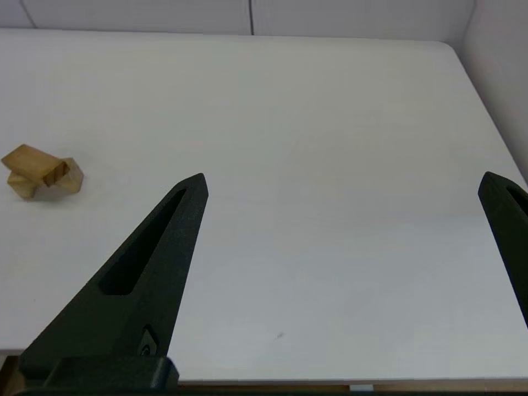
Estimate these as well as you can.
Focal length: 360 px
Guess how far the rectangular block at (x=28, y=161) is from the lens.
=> approximately 36.0 centimetres
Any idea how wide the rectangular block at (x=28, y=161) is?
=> approximately 3.2 centimetres
